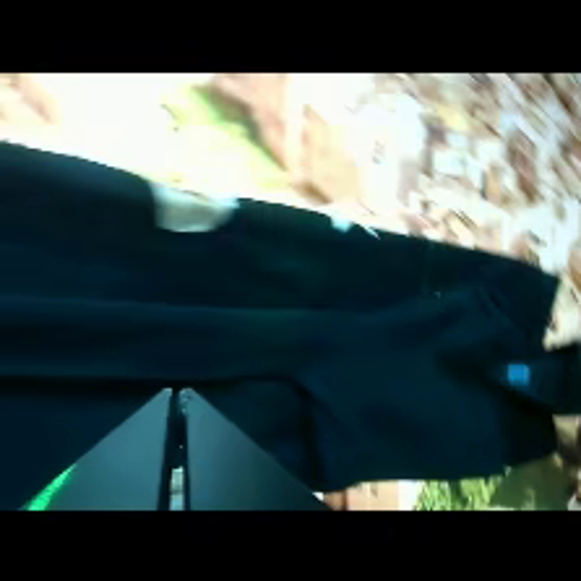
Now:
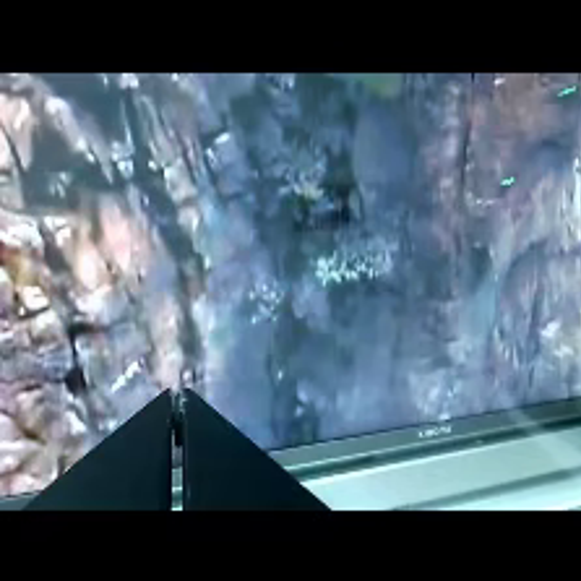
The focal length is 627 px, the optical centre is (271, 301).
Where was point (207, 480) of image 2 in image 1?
on the gripper
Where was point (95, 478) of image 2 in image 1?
on the gripper
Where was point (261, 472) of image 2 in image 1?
on the gripper
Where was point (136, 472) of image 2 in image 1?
on the gripper
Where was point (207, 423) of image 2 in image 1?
on the gripper
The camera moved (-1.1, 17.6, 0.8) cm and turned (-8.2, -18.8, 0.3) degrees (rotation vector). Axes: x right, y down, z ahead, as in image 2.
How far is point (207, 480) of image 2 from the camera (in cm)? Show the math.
Same point in image 1: it moves with the camera, so can't triangulate
Estimated depth: about 10.9 cm
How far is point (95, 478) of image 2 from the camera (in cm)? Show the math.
Same point in image 1: it moves with the camera, so can't triangulate
Estimated depth: about 10.9 cm
